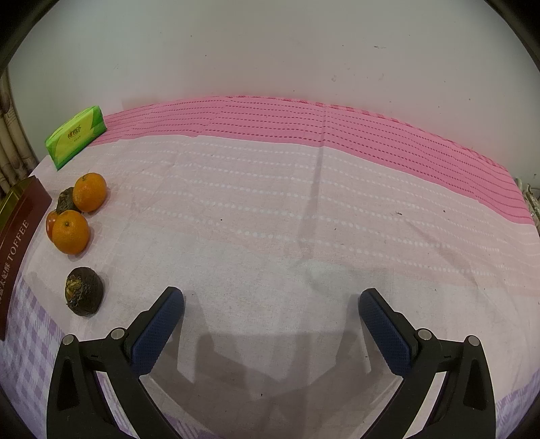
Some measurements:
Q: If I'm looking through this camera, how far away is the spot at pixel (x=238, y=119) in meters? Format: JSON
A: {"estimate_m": 0.245}
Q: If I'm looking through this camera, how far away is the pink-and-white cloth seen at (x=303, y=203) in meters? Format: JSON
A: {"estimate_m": 0.154}
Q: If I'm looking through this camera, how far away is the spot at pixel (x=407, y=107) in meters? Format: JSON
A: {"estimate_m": 0.246}
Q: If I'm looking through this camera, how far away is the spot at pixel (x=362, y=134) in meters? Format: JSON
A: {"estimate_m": 0.224}
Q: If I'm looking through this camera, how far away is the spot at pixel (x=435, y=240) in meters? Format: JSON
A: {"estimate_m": 0.133}
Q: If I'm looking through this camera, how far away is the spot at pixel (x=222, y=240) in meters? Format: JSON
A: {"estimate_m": 0.134}
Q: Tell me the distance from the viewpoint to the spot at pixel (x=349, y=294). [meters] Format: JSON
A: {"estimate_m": 0.111}
